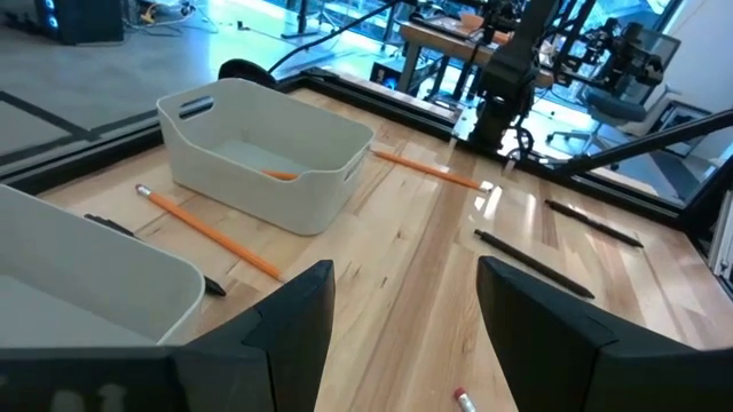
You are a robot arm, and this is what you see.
Q: left or right to line up w/ the orange pencil located at x=168, y=206?
A: left
Q: Quick sanity check: is the black pen located at x=545, y=270 closer than 30 centimetres to the end effector tips?
A: no
Q: How far ahead along the tool axis is the orange pencil located at x=168, y=206 from the TCP?
A: about 23.2 centimetres
